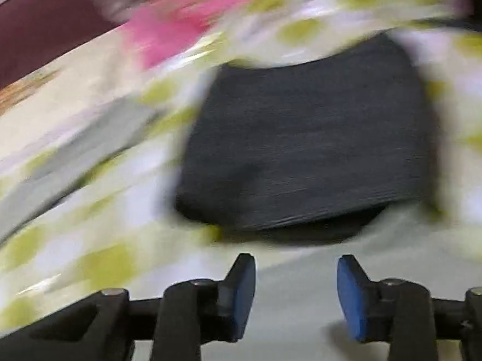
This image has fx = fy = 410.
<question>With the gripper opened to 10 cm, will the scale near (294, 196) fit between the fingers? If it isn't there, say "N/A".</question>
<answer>N/A</answer>
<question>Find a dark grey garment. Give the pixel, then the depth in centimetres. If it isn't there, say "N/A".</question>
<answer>(308, 150), 32.1 cm</answer>
